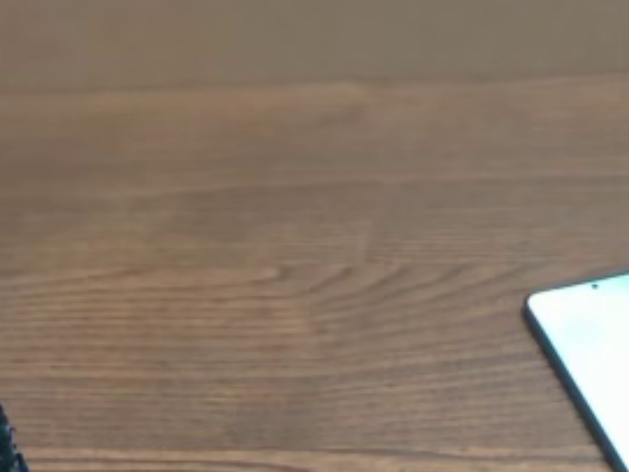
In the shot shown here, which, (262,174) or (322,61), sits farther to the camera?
(322,61)

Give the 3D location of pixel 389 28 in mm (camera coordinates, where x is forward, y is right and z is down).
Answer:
(579, 60, -163)

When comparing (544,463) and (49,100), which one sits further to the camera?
(49,100)

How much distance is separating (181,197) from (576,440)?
0.936 feet

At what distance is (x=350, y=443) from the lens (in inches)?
12.24

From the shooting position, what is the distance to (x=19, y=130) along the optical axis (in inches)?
23.48

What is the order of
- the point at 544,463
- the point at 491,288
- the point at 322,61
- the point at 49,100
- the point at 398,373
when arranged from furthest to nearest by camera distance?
the point at 49,100 → the point at 322,61 → the point at 491,288 → the point at 398,373 → the point at 544,463

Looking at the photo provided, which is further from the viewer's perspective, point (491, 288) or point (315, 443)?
point (491, 288)

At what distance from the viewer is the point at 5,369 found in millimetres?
372

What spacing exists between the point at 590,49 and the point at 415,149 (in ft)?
0.595

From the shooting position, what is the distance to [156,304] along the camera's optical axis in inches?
15.74

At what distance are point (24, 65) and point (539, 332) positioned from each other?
490 mm

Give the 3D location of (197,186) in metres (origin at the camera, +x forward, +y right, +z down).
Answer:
(0.496, -0.074, -0.033)

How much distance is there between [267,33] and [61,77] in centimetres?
18.1

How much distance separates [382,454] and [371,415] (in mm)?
20

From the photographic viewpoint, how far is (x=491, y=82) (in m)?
0.583

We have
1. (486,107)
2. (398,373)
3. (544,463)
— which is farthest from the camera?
(486,107)

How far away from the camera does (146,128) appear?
57.4 cm

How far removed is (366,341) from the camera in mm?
358

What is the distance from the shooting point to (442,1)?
56.1 centimetres

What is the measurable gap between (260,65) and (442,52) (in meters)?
0.148

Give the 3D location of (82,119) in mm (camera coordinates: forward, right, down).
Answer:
(602, -180, -92)

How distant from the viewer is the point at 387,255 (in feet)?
1.349
